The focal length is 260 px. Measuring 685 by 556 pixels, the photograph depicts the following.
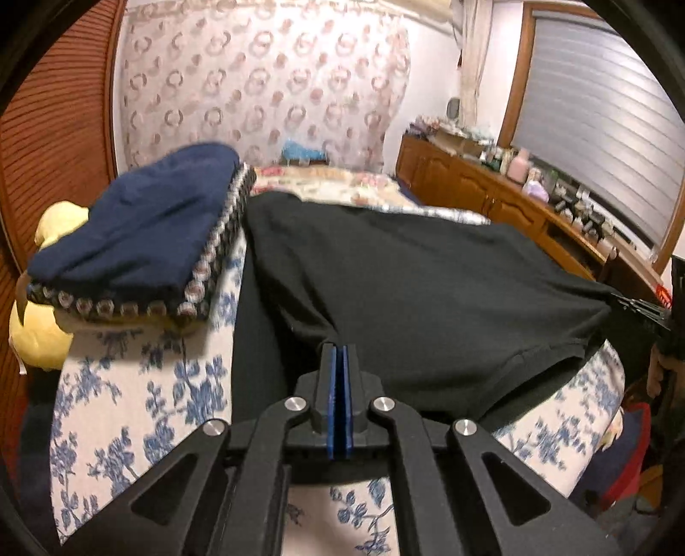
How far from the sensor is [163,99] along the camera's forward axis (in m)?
1.225

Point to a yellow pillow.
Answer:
(39,338)

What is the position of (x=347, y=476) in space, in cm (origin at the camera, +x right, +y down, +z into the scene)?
(0.5, 11.1, 12.3)

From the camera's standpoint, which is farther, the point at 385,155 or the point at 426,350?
the point at 385,155

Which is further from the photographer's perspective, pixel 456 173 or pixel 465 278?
pixel 456 173

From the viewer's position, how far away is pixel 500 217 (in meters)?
1.280

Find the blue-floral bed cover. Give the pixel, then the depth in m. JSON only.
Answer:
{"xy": [141, 411], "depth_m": 0.125}

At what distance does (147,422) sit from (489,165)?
2.036 meters

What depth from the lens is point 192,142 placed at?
1.548 metres

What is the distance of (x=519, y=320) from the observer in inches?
9.67

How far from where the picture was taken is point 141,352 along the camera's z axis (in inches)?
6.23

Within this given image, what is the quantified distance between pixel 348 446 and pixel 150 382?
16.2cm

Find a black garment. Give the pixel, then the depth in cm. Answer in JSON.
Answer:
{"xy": [428, 282], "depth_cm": 24.7}

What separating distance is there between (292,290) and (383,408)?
0.450ft

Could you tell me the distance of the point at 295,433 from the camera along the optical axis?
0.068 m

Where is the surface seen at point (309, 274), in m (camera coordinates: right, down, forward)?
(-0.025, -0.008, 0.211)

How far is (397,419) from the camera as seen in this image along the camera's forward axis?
0.070m

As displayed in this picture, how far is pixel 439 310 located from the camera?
0.218m

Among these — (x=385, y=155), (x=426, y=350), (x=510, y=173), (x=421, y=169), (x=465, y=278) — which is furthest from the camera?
(x=385, y=155)

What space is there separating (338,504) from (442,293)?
20.2 centimetres
